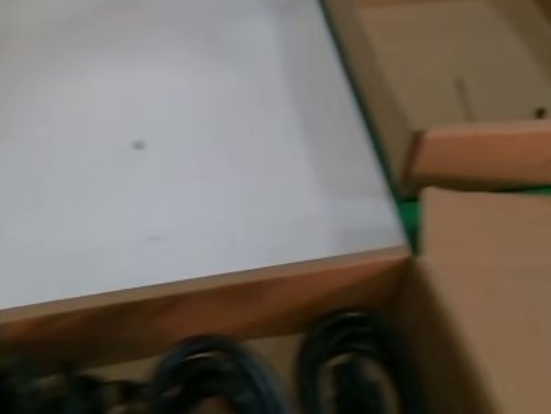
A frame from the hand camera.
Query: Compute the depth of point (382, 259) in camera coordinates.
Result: Approximately 0.236 m.
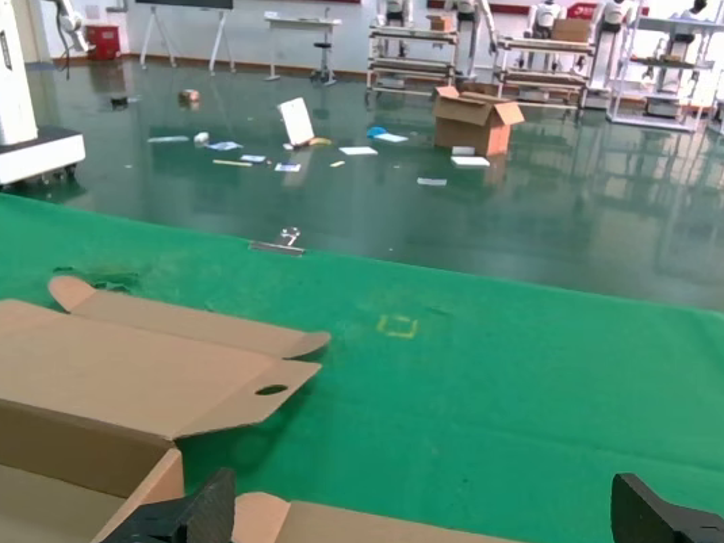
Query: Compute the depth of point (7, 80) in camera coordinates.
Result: Approximately 2.754 m.
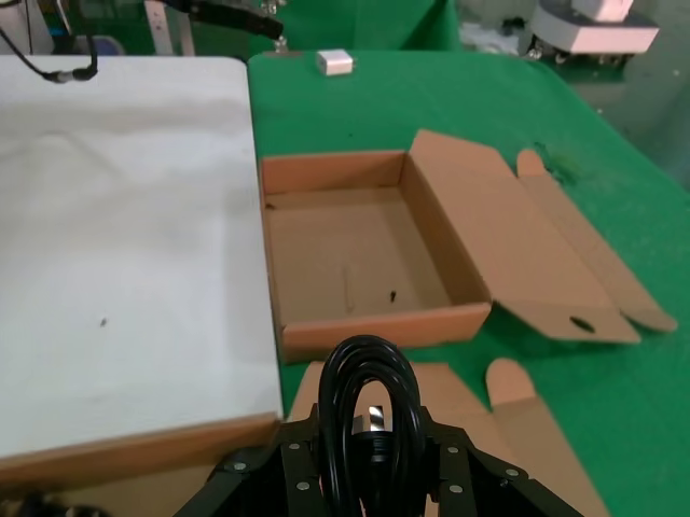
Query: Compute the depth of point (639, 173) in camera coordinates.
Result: Approximately 0.623 m.
